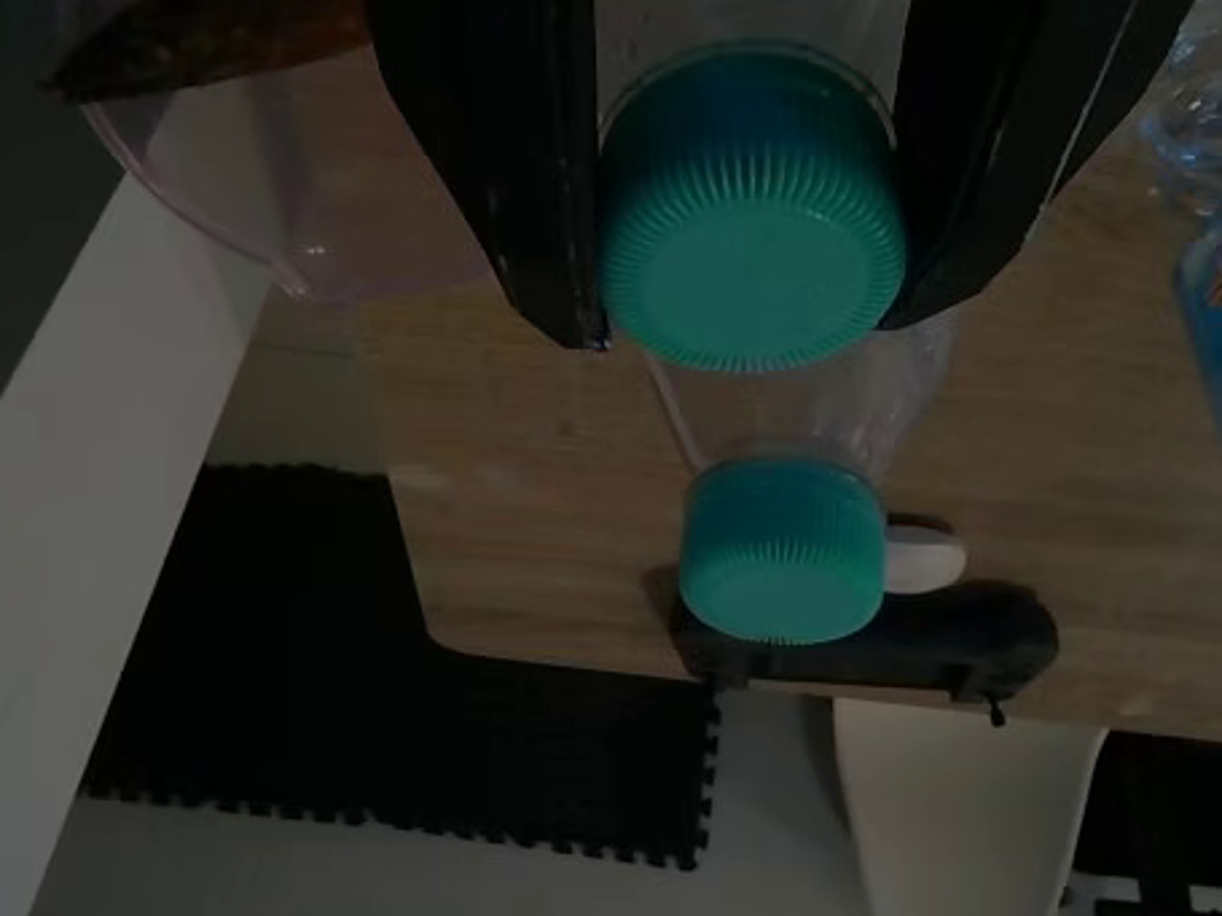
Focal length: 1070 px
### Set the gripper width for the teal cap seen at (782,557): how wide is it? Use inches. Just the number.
1.1

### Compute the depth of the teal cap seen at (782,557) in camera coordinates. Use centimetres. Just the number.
14.4

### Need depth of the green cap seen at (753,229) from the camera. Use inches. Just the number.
3.4

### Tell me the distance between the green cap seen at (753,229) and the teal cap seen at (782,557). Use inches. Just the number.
2.6

